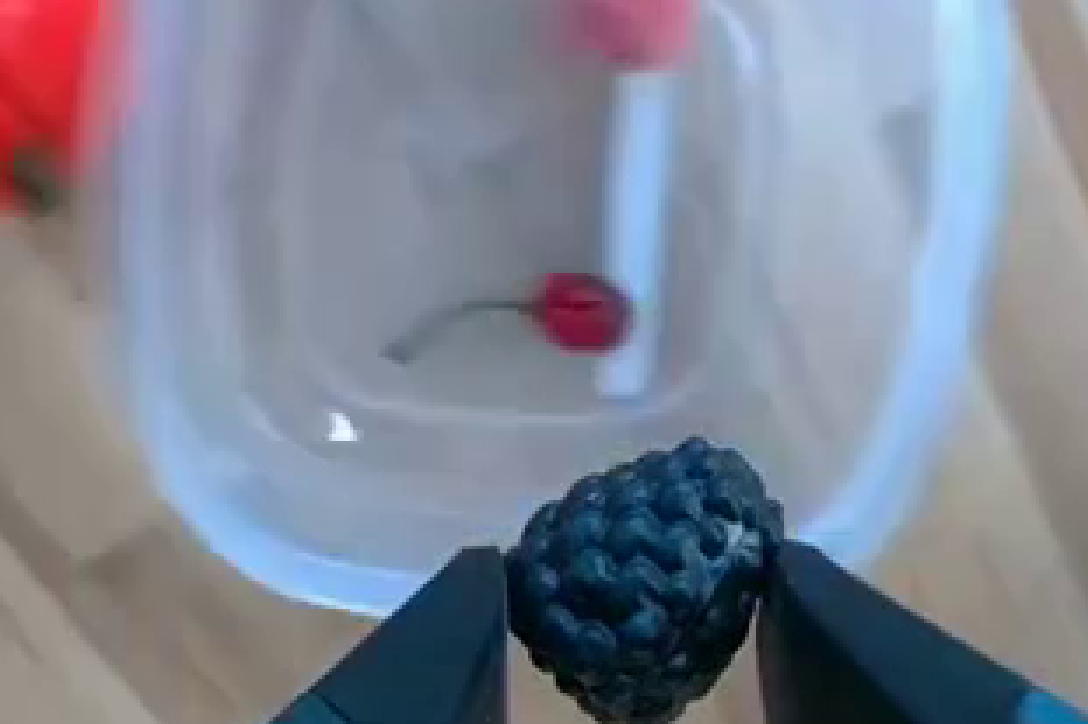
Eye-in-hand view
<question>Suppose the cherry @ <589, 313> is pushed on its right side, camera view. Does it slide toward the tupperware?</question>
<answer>yes</answer>
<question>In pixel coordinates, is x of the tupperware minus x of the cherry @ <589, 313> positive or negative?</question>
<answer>negative</answer>
